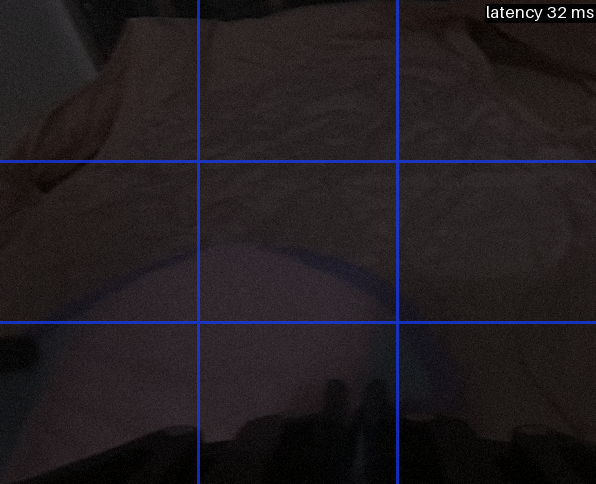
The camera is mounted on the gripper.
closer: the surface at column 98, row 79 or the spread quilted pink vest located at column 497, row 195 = spread quilted pink vest located at column 497, row 195
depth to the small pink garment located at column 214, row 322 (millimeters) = 244
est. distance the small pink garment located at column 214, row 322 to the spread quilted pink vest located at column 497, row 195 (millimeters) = 154
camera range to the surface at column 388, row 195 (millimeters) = 286
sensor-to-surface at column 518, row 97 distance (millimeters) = 322
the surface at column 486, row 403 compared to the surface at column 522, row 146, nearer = surface at column 486, row 403
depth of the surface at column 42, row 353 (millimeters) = 263
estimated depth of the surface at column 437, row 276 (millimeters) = 229
